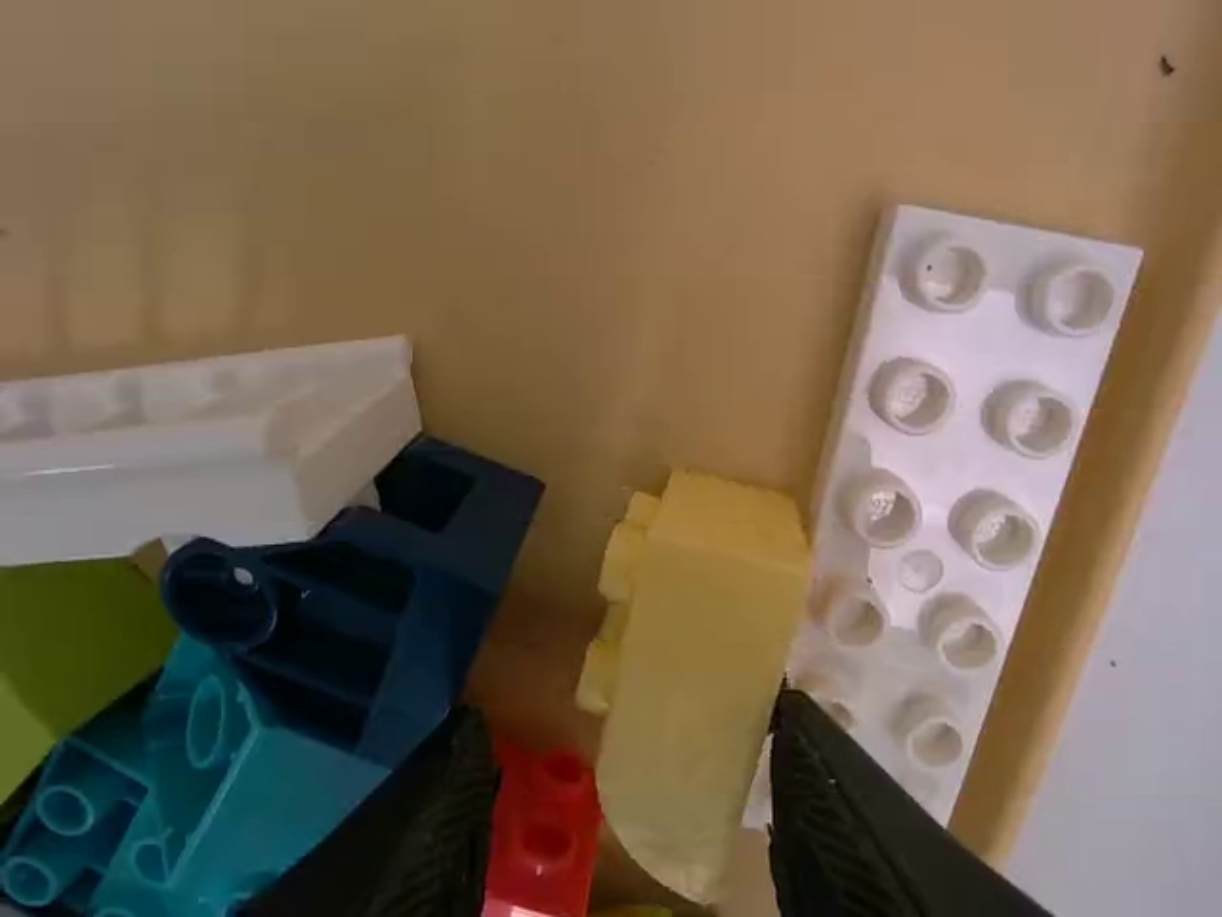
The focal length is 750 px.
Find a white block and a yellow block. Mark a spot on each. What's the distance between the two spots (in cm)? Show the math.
White block: at (961, 449), depth ≈ 10.4 cm
Yellow block: at (711, 642), depth ≈ 9.1 cm
Gap in the image plane ≈ 4.4 cm
Depth gap = 10.4 - 9.1 = 1.3 cm
Distance = √(gap in the image plane² + depth gap²) = √(4.4² + 1.3²) = 4.6 cm
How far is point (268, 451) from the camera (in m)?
0.074
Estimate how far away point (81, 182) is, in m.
0.114
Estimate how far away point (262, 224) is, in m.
0.113
